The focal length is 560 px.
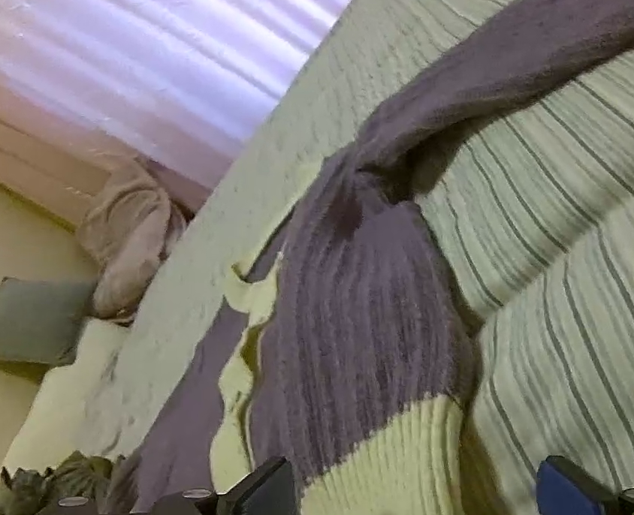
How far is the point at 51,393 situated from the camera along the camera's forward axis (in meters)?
1.515

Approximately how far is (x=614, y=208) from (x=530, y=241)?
39 mm

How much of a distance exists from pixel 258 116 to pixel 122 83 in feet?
1.775

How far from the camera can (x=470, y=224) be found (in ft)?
0.823

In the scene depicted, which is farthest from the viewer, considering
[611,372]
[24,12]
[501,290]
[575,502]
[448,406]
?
[24,12]

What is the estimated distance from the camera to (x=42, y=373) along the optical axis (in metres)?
1.702

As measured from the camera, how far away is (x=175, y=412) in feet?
2.095

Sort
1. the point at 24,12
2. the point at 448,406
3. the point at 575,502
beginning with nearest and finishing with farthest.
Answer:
the point at 575,502 < the point at 448,406 < the point at 24,12

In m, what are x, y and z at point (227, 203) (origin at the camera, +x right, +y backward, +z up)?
(-0.198, -1.223, 0.122)

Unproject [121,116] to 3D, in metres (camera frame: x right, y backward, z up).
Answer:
(-0.762, -2.018, 0.549)

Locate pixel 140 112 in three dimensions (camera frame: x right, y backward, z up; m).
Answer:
(-0.683, -2.013, 0.556)

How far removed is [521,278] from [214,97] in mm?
1933

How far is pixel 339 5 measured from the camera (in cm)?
180.0

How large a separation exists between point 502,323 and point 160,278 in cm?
153.1

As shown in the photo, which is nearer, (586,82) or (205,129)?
(586,82)

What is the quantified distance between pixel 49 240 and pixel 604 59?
2.338 metres

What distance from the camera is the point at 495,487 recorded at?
144mm

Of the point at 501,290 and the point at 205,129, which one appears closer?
the point at 501,290

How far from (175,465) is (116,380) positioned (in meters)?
0.925

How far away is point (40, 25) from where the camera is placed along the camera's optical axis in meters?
1.826

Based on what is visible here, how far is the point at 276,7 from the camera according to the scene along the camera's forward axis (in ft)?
5.933

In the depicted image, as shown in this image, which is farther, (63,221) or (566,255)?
(63,221)

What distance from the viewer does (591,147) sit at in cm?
19.8
